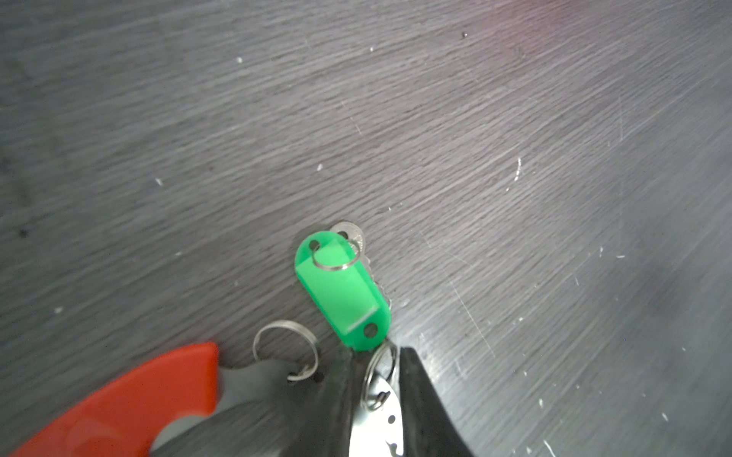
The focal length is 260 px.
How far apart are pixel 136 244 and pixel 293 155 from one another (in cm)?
5.8

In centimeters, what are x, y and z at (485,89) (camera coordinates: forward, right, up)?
(13.1, 5.7, 6.2)

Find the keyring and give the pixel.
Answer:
(127,391)

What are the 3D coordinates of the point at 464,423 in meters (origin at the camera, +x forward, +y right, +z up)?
(0.116, 0.041, -0.087)

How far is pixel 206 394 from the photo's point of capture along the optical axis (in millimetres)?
83

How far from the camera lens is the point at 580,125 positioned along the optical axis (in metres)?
0.152

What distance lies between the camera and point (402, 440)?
0.061m

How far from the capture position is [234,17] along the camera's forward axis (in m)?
0.096

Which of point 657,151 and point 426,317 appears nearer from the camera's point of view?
point 426,317

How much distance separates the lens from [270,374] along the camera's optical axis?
0.304 ft

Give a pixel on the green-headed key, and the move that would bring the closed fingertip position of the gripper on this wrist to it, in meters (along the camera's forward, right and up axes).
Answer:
(342, 292), offset (0.004, -0.012, 0.024)

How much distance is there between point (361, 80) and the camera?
0.111 m

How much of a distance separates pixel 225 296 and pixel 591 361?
0.616 feet

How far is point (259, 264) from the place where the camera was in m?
0.094

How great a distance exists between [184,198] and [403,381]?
0.093 m

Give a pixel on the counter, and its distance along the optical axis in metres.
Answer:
(515,118), 0.136 metres

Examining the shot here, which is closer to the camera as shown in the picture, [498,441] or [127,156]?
[127,156]

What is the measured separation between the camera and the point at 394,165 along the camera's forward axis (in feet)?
0.371

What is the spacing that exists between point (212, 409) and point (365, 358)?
0.173 feet
